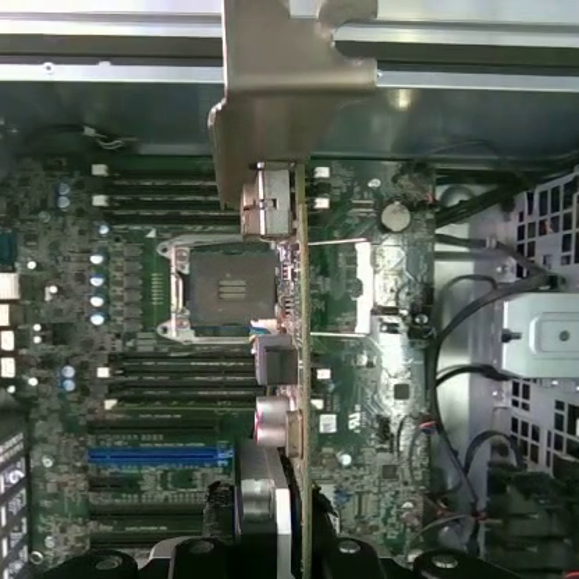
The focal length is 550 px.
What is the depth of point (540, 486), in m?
0.32
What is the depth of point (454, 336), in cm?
39.7
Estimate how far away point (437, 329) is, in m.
0.39
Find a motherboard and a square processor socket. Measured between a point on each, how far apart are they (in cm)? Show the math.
Motherboard: at (146, 295), depth ~ 37.9 cm
Square processor socket: at (233, 286), depth ~ 37.9 cm
Difference in the image plane ~ 6.0 cm
Depth difference = 37.9 - 37.9 = 0.0 cm
Total distance = sqrt(difference in the image plane**2 + depth difference**2) = sqrt(6.0**2 + 0.0**2) = 6.0 cm
